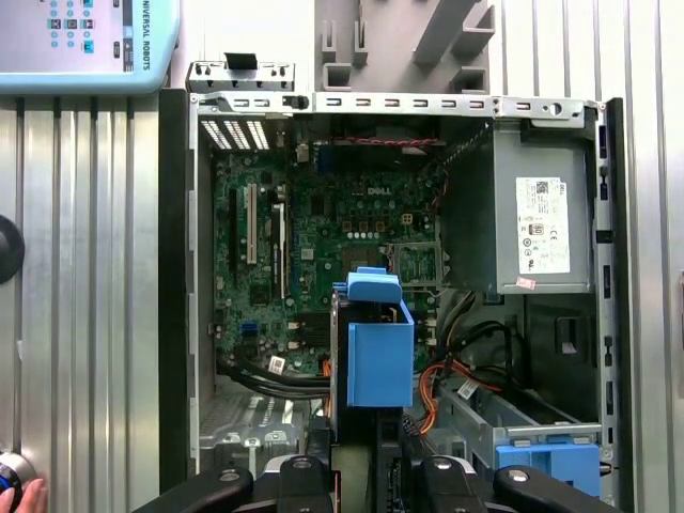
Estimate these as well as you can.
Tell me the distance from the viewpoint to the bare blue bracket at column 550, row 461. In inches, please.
Estimated at 12.7 inches.
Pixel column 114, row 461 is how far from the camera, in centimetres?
Somewhere near 46.2 centimetres.
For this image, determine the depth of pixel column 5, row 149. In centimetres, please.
46.4 centimetres.
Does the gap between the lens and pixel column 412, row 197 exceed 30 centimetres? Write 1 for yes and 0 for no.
1
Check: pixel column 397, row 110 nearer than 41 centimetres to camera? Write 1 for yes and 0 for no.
1
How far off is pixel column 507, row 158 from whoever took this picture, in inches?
About 13.4 inches from the camera.
